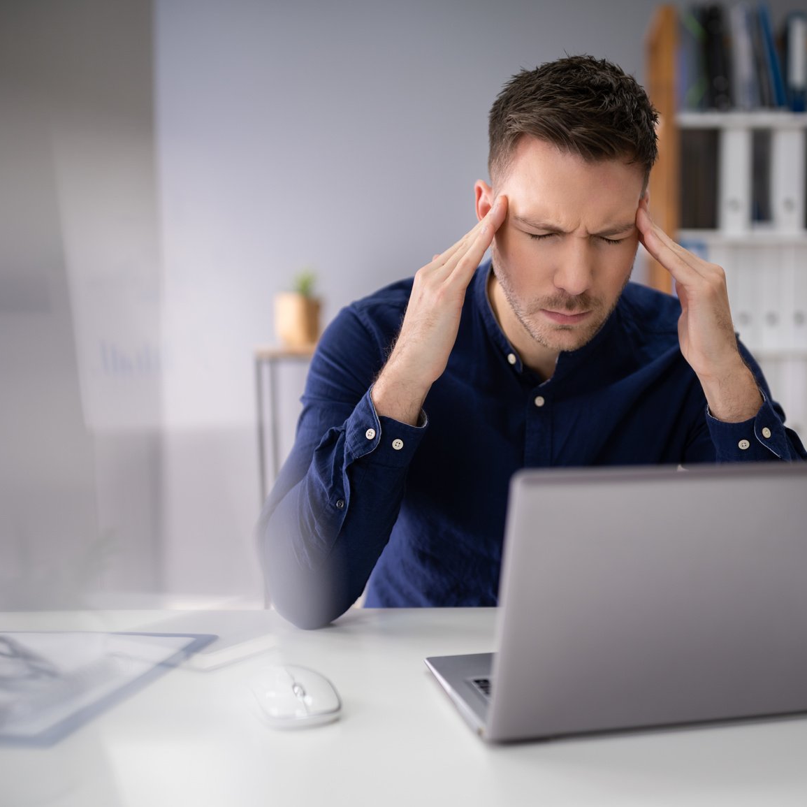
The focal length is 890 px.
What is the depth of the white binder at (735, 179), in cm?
287.7
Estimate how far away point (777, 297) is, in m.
2.918
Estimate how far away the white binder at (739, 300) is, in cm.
291.6
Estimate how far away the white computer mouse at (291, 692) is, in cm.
74.1
